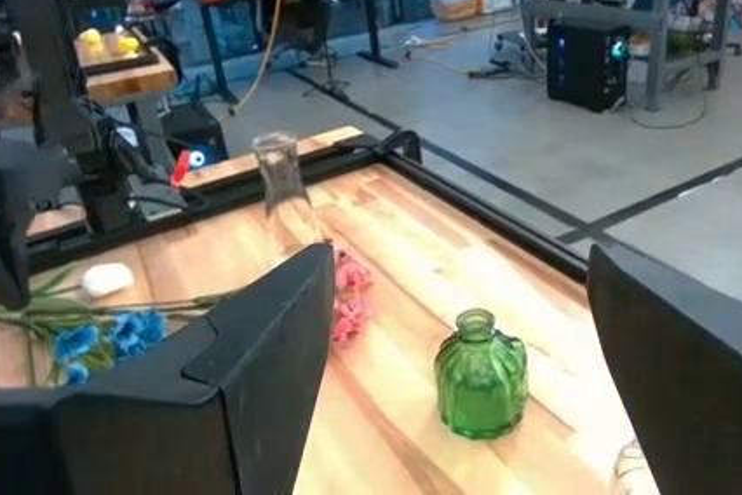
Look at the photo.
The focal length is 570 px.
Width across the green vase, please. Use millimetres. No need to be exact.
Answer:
63
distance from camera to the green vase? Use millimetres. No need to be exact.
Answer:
372
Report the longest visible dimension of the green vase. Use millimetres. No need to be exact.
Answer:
90
